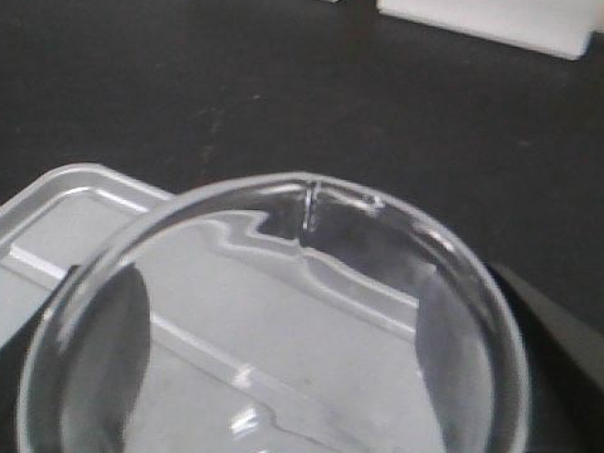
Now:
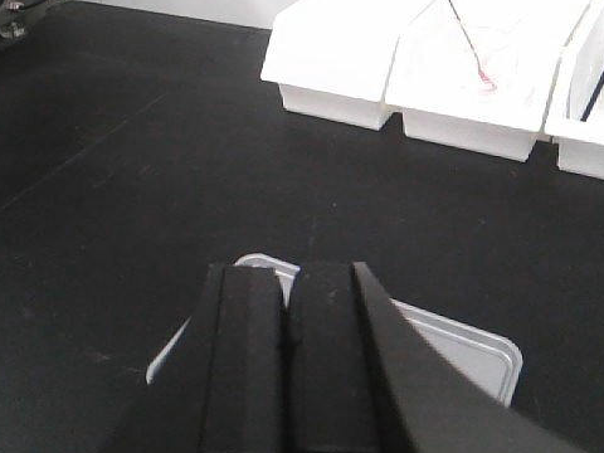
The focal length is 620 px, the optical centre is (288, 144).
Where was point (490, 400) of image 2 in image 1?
on the gripper
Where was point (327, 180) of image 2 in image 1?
[247, 60]
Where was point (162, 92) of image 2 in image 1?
out of view
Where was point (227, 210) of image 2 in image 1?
[54, 90]
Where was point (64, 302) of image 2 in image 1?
out of view
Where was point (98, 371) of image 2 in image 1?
out of view
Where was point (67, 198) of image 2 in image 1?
out of view
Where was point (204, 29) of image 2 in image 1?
out of view
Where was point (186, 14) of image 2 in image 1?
out of view
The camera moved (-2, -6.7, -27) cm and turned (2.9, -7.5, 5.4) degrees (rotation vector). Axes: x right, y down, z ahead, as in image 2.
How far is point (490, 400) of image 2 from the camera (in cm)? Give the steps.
In image 1: it moves with the camera, so can't triangulate
Depth ≈ 7.5 cm
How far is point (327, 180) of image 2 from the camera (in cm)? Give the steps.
In image 1: (247, 60)
Lens distortion: small
Corrected for the turn = (247, 60) rotated by (-2.9, 7.5, -5.4) degrees = (322, 92)
Parallax in y = 92 - 180 = -88 px
Pixels from centre = 92 - 144 = -52 px
Depth = (focal length * move down - pixels from centre * move ahead) / parallax = (620 * (-6.7) - (-52) * (-27)) / (-88) = (-4154 - 1404) / (-88) = -5558 / (-88) = 63.2 cm
